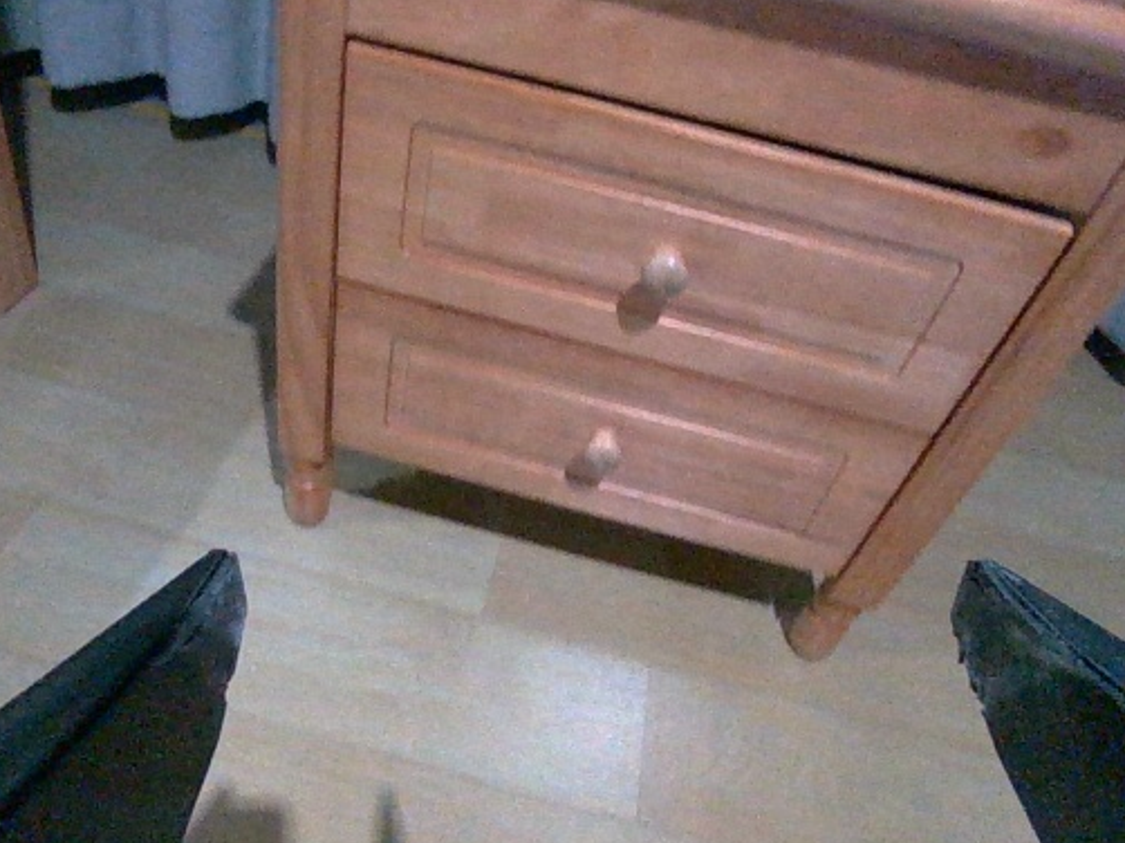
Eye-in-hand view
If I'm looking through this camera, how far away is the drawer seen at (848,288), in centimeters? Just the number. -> 46.0
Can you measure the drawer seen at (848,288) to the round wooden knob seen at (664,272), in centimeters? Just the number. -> 9.5
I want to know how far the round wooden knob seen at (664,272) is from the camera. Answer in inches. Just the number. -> 18.3
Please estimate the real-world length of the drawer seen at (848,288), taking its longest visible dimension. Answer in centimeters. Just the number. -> 35.5
